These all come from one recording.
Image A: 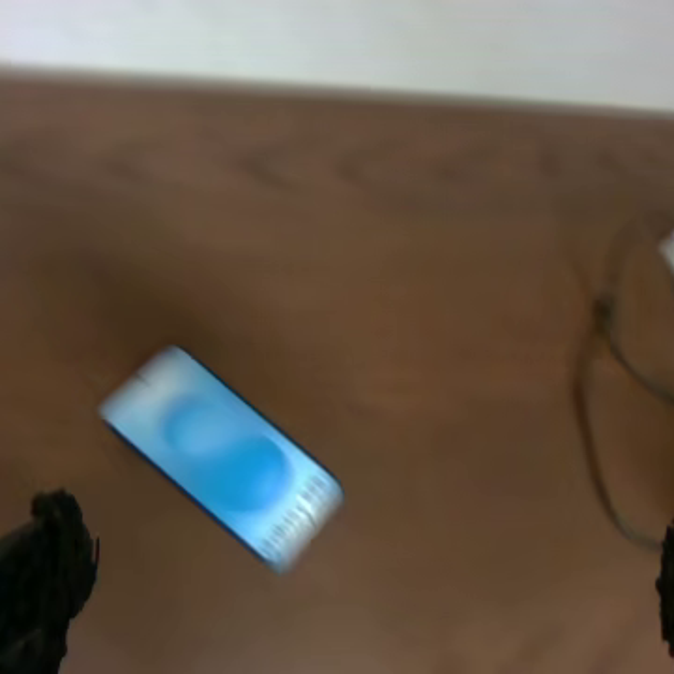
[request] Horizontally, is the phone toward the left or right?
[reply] Left
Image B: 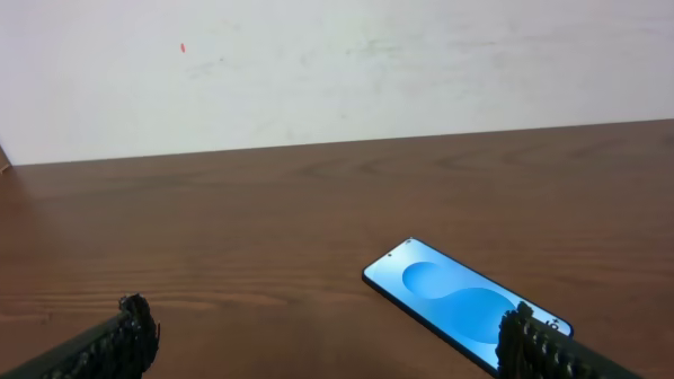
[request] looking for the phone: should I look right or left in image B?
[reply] Right
